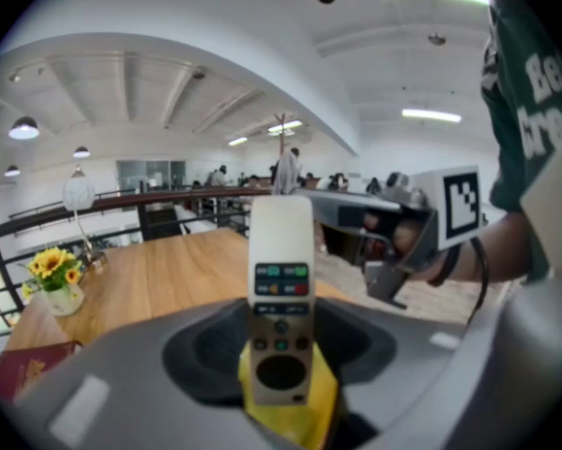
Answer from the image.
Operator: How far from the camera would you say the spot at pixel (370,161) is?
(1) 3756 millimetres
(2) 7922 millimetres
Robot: 1
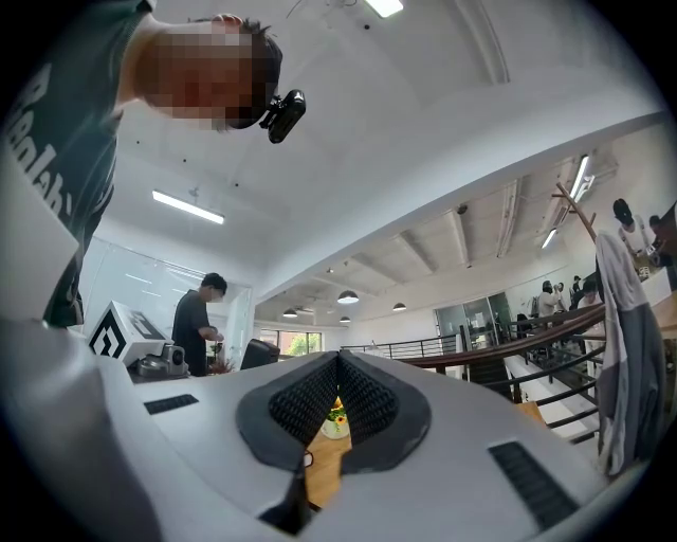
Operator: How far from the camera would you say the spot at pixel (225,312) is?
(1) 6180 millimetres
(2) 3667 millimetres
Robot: 2
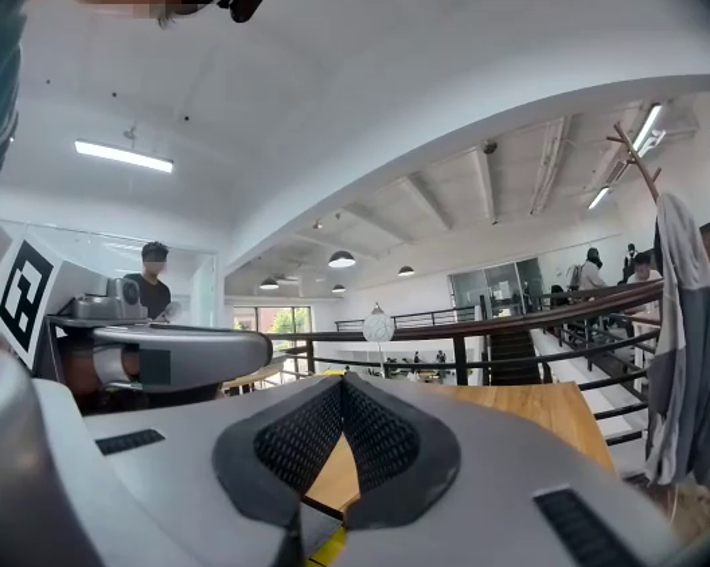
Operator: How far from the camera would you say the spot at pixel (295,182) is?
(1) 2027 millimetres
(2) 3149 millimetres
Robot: 1
